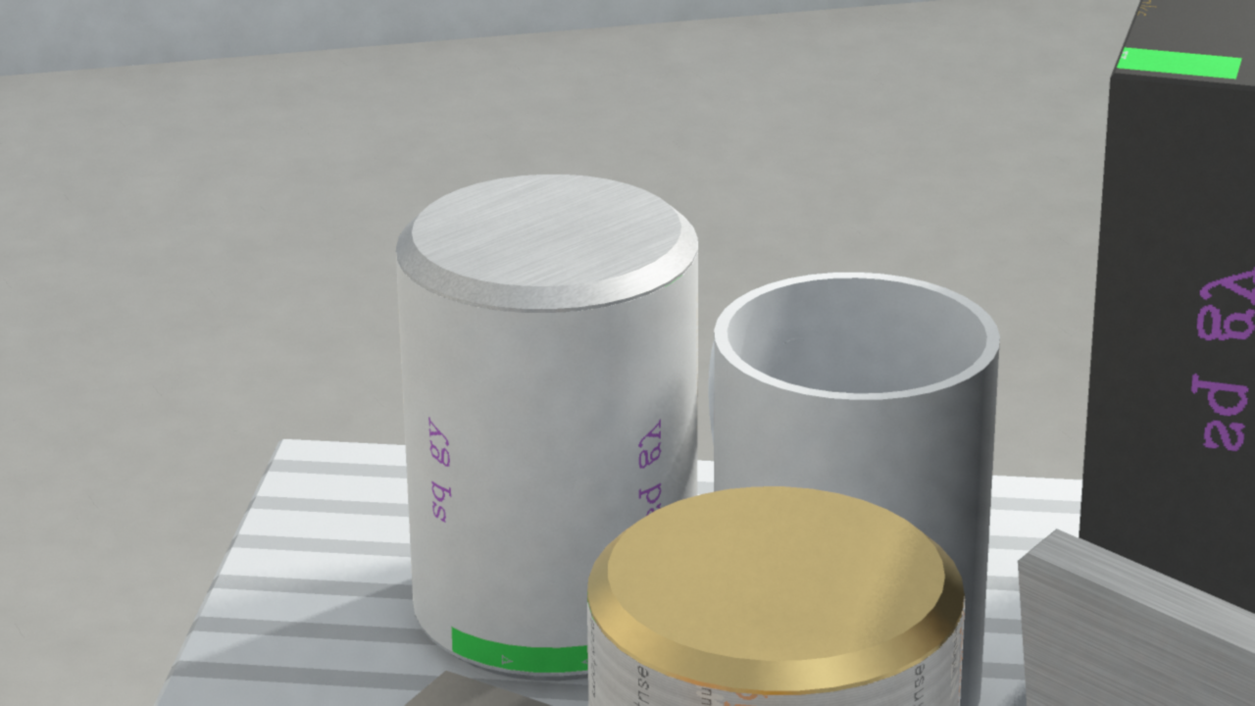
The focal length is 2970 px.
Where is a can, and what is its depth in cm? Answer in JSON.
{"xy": [540, 404], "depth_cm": 70.7}
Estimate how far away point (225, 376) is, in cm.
290.1
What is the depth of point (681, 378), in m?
0.726
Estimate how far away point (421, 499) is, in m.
0.741
